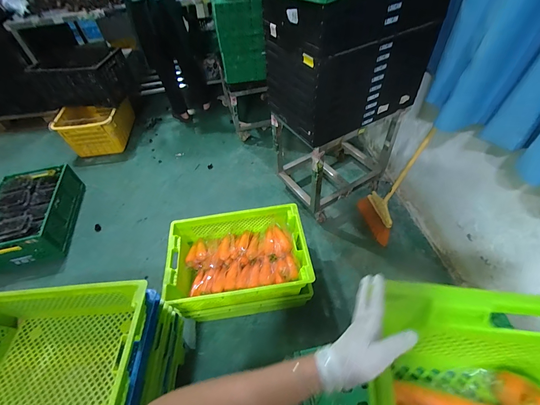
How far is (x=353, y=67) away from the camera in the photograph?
3.455ft

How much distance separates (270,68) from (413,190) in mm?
1022

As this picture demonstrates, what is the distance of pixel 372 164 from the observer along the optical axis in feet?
5.644

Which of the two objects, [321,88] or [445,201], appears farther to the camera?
[445,201]

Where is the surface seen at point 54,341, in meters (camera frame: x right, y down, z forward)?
(-0.774, 0.501, 1.011)

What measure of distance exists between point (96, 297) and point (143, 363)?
0.283m

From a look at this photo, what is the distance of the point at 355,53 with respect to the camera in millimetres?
1017

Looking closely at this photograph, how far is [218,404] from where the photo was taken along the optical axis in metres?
0.295

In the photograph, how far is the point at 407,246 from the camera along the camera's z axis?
4.964 feet

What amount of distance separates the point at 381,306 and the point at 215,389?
8.79 inches

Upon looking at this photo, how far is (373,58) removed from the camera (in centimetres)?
107.8

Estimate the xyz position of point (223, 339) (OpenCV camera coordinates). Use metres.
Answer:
(-0.208, 0.616, 1.267)

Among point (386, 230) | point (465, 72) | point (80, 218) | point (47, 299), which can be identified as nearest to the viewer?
point (465, 72)

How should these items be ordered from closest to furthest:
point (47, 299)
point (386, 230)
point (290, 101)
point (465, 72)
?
1. point (465, 72)
2. point (47, 299)
3. point (290, 101)
4. point (386, 230)

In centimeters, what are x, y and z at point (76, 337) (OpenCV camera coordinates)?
(-70.0, 49.1, 101.9)

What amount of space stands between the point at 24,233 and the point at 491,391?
2.086 m

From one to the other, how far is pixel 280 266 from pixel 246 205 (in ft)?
2.286

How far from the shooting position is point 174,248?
1251 millimetres

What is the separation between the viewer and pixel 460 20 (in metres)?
0.900

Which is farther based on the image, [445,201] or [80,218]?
[80,218]

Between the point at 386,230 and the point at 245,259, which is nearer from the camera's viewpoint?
the point at 245,259

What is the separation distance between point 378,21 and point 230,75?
1.279 meters

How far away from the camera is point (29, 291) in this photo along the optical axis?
2.944 feet
